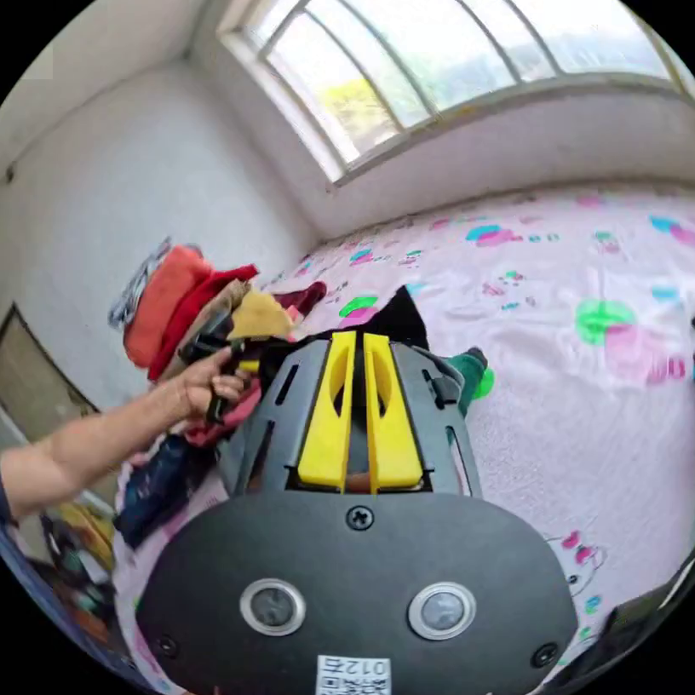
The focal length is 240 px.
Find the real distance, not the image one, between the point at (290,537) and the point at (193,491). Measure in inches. around 24.0 in
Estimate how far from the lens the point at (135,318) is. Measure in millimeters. around 490 mm
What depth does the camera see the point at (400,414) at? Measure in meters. around 0.077 m
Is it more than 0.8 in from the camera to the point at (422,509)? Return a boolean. true
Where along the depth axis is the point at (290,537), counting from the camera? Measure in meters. around 0.042 m
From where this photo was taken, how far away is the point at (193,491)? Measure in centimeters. around 43.9 cm
